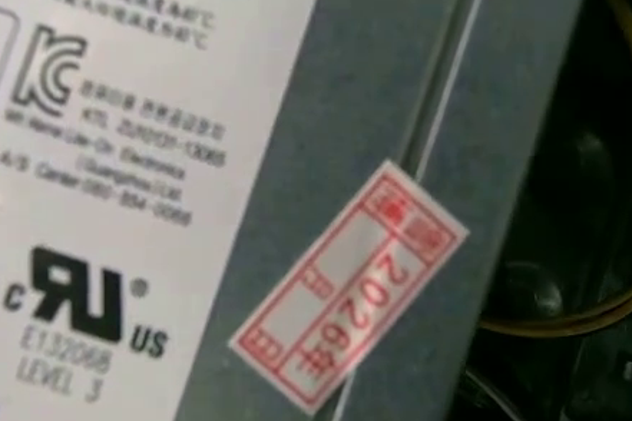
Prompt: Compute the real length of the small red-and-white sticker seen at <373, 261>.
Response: 0.6 in

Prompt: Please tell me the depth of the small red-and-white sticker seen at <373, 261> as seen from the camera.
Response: 1.4 in

